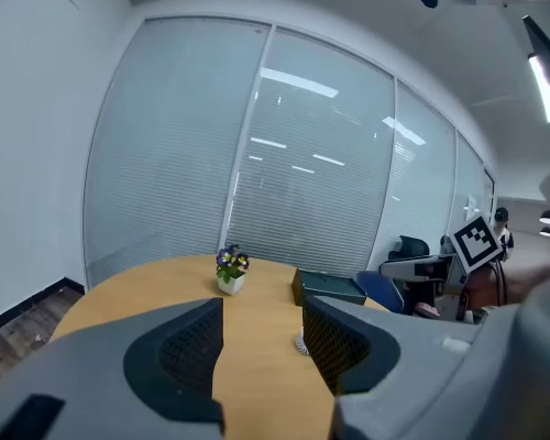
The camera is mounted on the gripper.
Which is the closer of the two, point (x=285, y=303) or point (x=323, y=131)?
point (x=285, y=303)

Which is the closer of the two, point (x=196, y=246) or point (x=242, y=267)?
point (x=242, y=267)

Which is the closer of the two, point (x=395, y=174) or point (x=264, y=61)?
point (x=264, y=61)

Need depth of point (x=128, y=306) from the camera. (Unit: m)
0.301 meters

In three-dimensional space, how far apart are point (x=323, y=131) and point (x=128, y=306) (m)?
1.259 meters

Say how far point (x=242, y=267) is from point (x=264, y=61). (Unit: m)
1.262 meters

How far is point (x=285, y=303) away from point (x=395, y=174) (m)?
1.272 meters

